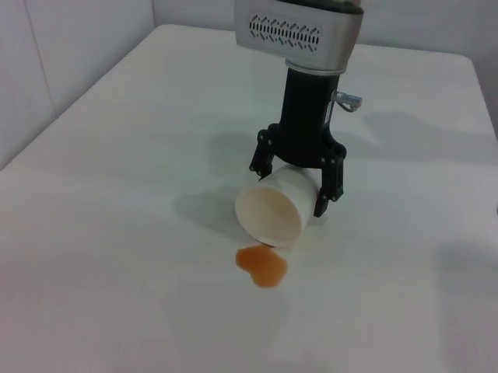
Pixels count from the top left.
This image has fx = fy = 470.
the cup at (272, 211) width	8.4 centimetres
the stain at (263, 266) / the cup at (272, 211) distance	5.5 centimetres
